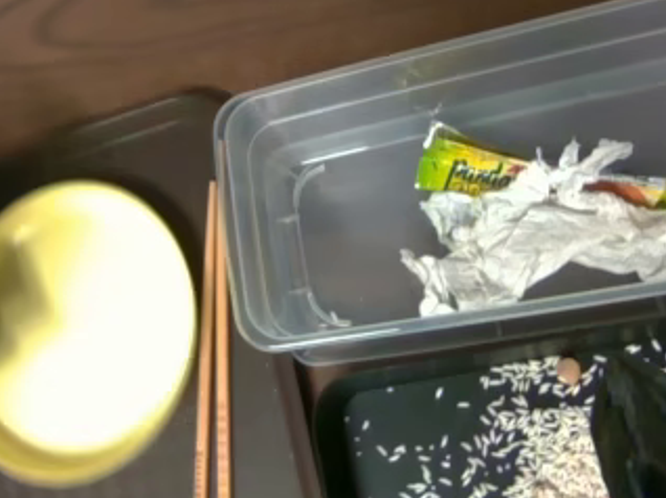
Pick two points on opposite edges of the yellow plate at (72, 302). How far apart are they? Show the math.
True size ≈ 19.1 cm
Edges: (69, 183), (69, 484)
Size in the image = 484 − 183 = 301 px
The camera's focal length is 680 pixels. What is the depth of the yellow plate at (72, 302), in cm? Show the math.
Distance = focal length × true size ÷ size in the image = 680 × 19.1 ÷ 301 = 43.1 cm
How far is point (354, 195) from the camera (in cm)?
42.4
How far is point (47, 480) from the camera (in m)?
0.415
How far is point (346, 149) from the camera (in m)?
0.431
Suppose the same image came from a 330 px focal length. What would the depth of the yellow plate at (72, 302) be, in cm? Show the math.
Distance = focal length × true size ÷ size in the image = 330 × 19.1 ÷ 301 = 20.9 cm
